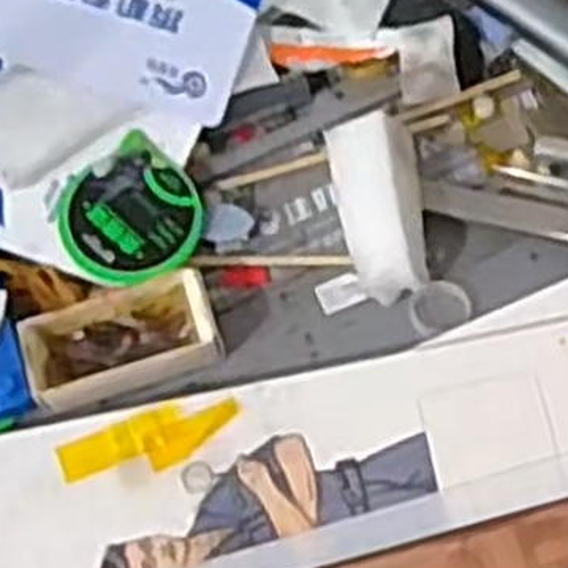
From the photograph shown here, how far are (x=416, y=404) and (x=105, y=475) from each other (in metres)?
0.079

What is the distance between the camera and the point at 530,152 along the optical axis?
342mm

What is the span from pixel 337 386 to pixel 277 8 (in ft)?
0.383

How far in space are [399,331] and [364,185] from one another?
4.0cm

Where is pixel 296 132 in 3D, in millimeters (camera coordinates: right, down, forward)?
(4, -44, 358)

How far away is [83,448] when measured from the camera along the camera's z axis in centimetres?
31.4

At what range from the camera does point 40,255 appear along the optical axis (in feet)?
1.101

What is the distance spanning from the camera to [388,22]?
0.361 metres

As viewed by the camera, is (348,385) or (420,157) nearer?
(348,385)

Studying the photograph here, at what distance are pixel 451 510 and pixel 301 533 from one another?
3.6 cm

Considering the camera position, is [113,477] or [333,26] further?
[333,26]

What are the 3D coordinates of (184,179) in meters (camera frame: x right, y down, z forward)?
(-0.027, -0.028, 0.341)

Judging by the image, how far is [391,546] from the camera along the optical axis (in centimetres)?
29.5

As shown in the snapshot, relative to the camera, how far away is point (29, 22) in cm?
34.9

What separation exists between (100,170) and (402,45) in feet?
0.299

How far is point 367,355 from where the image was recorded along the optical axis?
331mm

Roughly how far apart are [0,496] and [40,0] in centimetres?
13.6

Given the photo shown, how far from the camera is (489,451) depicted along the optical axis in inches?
12.01

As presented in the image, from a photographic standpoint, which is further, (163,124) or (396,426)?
(163,124)

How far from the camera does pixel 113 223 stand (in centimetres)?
33.7

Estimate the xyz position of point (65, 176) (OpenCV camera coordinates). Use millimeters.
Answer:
(-59, -29, 343)
